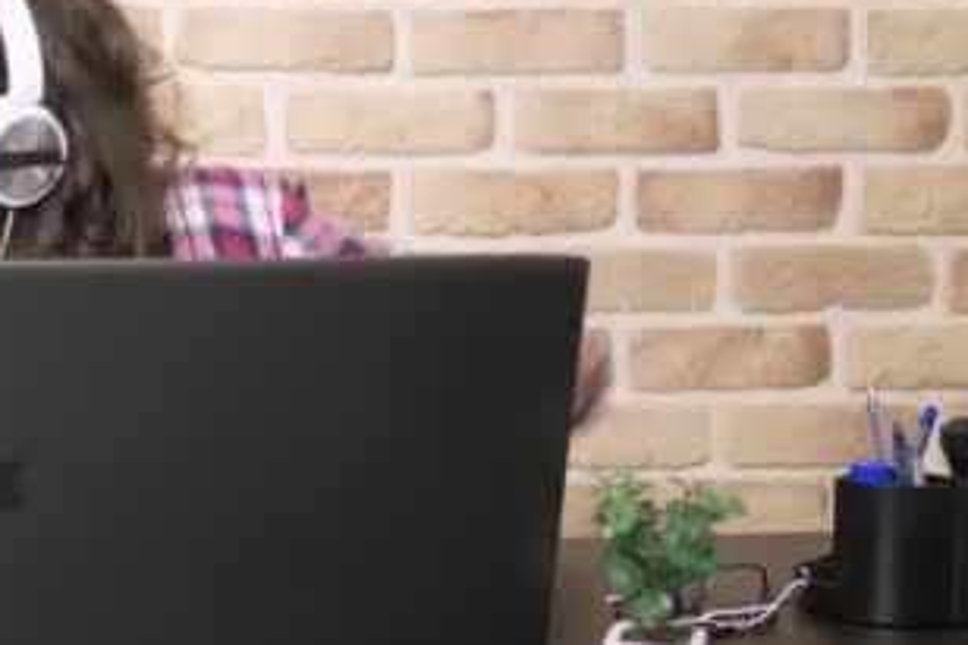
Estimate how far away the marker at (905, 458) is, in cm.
137.4
